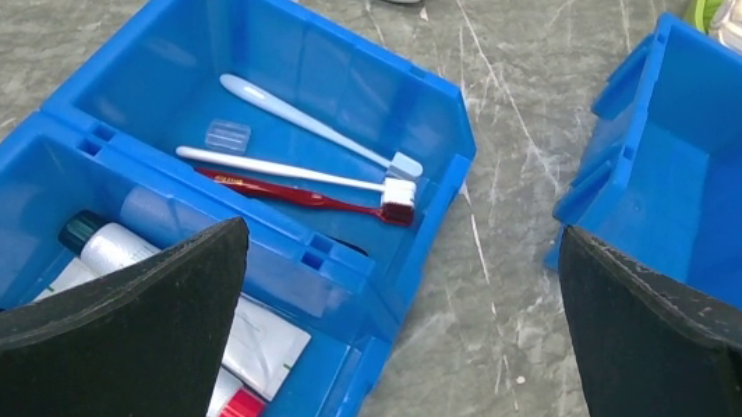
If the end effector travels 9 cm straight along where it's pointed, does it stop short of the blue bin at (328, 42)?
Answer: Yes
The blue bin at (328, 42) left of the gripper?
Answer: Yes
